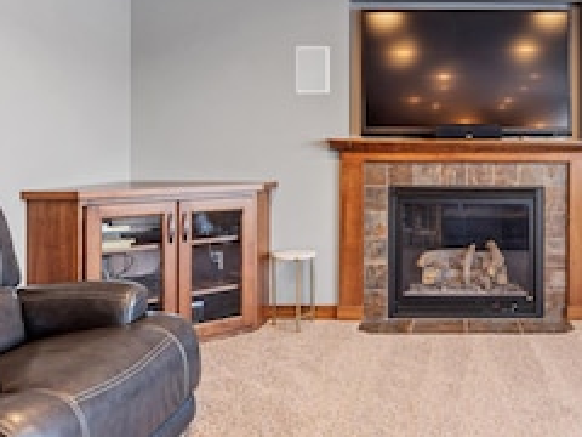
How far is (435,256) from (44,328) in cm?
231

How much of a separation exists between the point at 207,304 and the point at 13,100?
4.94 ft

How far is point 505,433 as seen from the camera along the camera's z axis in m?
2.41

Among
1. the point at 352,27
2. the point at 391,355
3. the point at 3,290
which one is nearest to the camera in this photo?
the point at 3,290

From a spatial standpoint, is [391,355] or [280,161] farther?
[280,161]

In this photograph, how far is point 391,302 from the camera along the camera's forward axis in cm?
403

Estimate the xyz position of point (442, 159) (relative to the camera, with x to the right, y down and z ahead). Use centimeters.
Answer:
(100, -39, 384)

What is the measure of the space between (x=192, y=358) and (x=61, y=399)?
69cm

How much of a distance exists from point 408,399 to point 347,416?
0.97 ft

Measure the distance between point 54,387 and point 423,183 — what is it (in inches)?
98.2

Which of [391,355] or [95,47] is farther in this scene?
[95,47]

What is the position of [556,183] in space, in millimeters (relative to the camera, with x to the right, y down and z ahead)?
(1732, -218, 3687)

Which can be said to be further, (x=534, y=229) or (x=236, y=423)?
(x=534, y=229)

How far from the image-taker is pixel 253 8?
4.16 metres

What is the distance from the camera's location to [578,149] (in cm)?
359

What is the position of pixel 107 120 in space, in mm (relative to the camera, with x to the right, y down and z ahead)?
(-1070, -653, 4248)

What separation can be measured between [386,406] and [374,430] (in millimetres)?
226

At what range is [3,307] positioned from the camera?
8.55 ft

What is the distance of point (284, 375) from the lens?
3253 millimetres

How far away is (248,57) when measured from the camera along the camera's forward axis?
13.8ft

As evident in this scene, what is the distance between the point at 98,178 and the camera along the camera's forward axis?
4.19 m

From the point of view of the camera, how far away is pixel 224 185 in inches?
155

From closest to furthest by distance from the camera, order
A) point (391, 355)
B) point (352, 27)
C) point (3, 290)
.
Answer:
point (3, 290) < point (391, 355) < point (352, 27)
